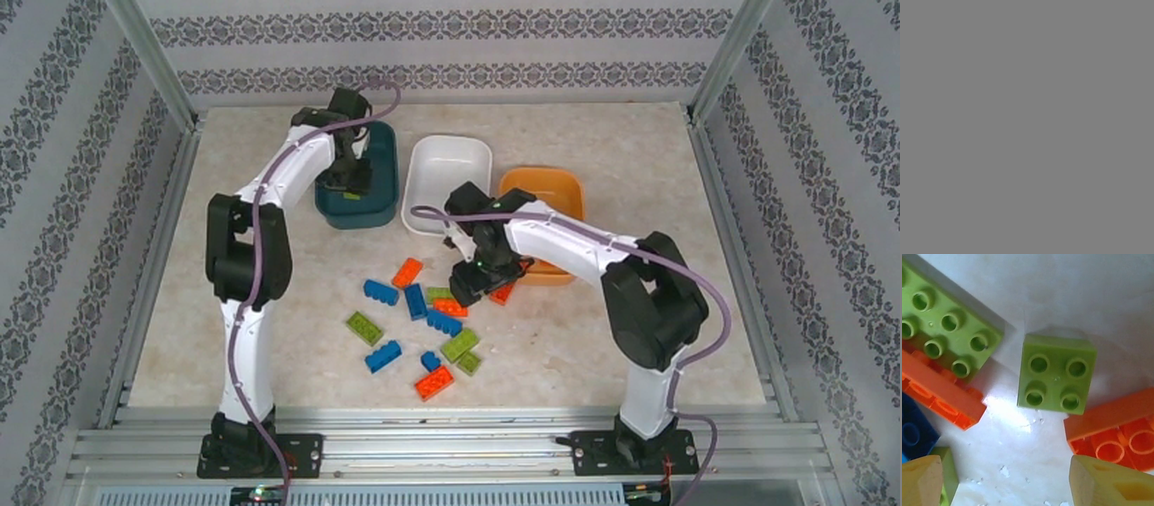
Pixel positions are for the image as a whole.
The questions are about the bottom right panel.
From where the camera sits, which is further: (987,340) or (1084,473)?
(987,340)

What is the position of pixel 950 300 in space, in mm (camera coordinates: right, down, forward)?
(-35, -36, 107)

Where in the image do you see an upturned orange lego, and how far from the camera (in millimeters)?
(1127, 429), 116 millimeters

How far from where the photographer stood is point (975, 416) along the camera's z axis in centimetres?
10.9

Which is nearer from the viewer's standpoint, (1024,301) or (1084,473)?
(1084,473)

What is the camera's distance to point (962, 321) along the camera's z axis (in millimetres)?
110

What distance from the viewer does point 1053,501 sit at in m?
0.164

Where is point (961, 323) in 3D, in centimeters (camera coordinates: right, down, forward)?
(-3.1, -2.6, 10.8)

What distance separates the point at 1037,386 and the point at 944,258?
0.074 m

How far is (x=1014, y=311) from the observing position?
117 millimetres

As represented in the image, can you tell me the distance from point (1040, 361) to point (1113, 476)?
5.3 centimetres

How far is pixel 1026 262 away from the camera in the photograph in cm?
10.9

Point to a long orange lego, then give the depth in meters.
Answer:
[919,380], 0.102 meters

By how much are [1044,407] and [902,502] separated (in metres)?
0.071

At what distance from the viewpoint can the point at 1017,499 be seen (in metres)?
0.165

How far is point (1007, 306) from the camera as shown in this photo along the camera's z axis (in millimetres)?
117

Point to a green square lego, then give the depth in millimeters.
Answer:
(1056, 374), 108 millimeters

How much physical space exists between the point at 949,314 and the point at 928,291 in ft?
0.048

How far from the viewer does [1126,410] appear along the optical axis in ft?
0.390

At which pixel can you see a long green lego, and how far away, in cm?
[931,318], 11.0 cm
